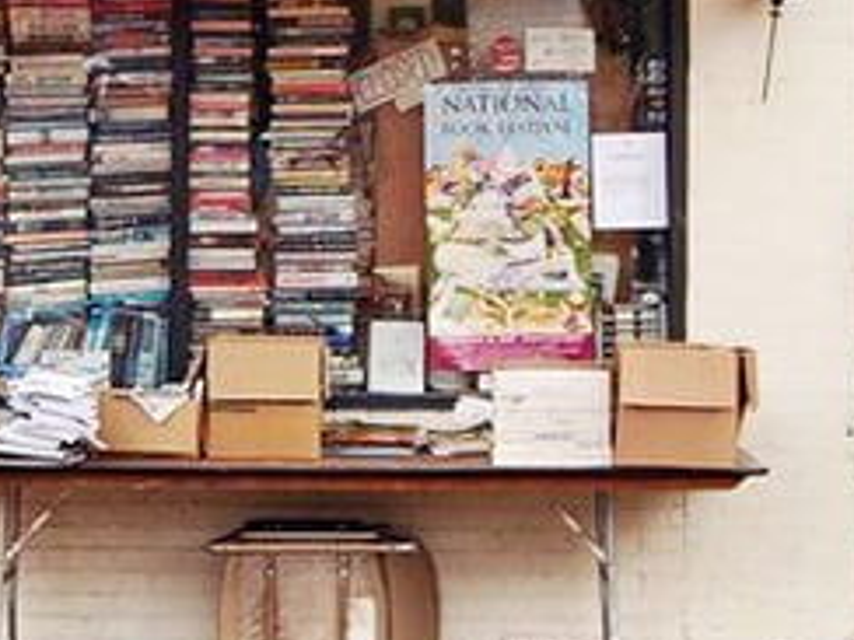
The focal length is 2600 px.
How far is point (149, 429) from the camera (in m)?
7.38
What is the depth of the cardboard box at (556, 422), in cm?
736.7
